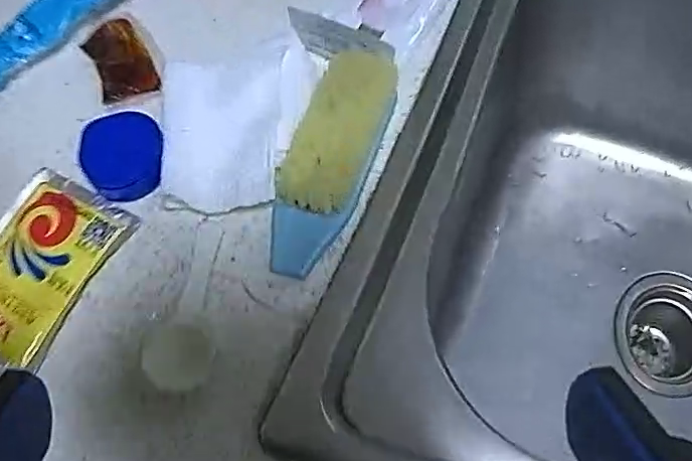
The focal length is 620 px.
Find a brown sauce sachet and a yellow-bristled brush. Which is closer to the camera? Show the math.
Brown sauce sachet: at (122, 57), depth ~ 33.7 cm
Yellow-bristled brush: at (336, 136), depth ~ 27.3 cm
Comparison: 27.3 < 33.7
Closer: yellow-bristled brush
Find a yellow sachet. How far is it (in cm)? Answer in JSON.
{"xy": [40, 266], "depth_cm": 27.1}
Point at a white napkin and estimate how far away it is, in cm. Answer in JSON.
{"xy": [226, 125], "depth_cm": 30.7}
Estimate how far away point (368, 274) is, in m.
0.255
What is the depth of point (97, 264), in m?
0.271
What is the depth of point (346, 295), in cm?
25.1
